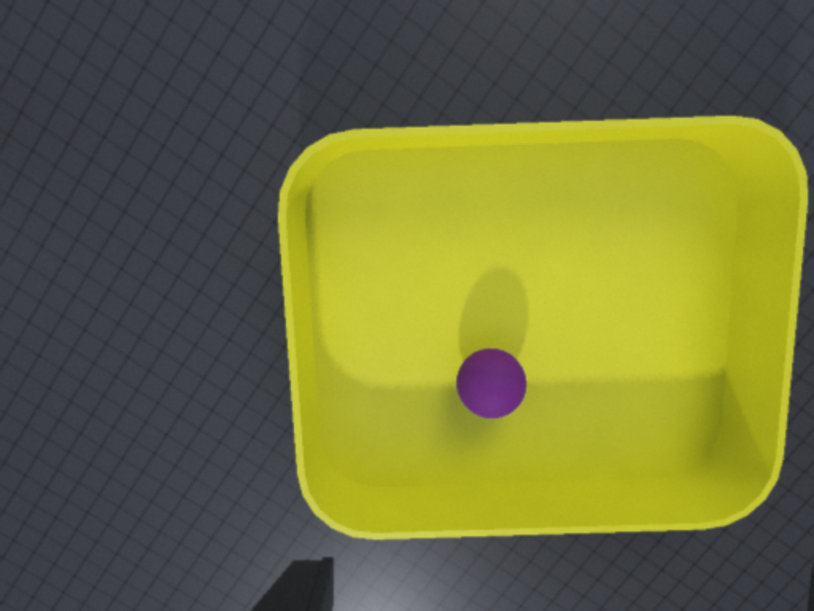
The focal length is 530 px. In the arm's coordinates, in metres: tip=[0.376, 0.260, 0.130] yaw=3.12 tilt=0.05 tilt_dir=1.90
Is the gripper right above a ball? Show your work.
Ball: at (492, 382)
Going straight down, the gripper lands at: (490, 402)
Gap right in the picture: about 0.001 m
Gap up in the picture: about 0.008 m
Picture right, in the arm's axes = (cos(yaw), sin(yaw)) = (cos(3.12), sin(3.12)) = (-1.000, 0.022)
Picture up, in the arm's axes = (-sin(yaw), cos(yaw)) = (-0.022, -1.000)
Move = gap right * picture right + gap up * picture up = 0.001 * (-1.000, 0.022) + 0.008 * (-0.022, -1.000) = (-0.001, -0.008) m
New position = tip + move = (0.376, 0.260) + (-0.001, -0.008) = (0.375, 0.252) m
Distance to move = sqrt((-0.001)^2 + (-0.008)^2) = 0.008 m
Lined up (within 0.02 m)? 0.008 < 0.02, so yes
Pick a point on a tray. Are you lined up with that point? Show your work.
Tray: at (558, 279)
Going straight down, the gripper lands at: (490, 402)
Gap right in the picture: about 0.030 m
Gap up in the picture: about 0.042 m
Picture right, in the arm's axes = (cos(yaw), sin(yaw)) = (cos(3.12), sin(3.12)) = (-1.000, 0.022)
Picture up, in the arm's axes = (-sin(yaw), cos(yaw)) = (-0.022, -1.000)
Move = gap right * picture right + gap up * picture up = 0.030 * (-1.000, 0.022) + 0.042 * (-0.022, -1.000) = (-0.031, -0.041) m
New position = tip + move = (0.376, 0.260) + (-0.031, -0.041) = (0.345, 0.219) m
Distance to move = sqrt((-0.031)^2 + (-0.041)^2) = 0.051 m
Lined up (within 0.02 m)? 0.051 >= 0.02, so no
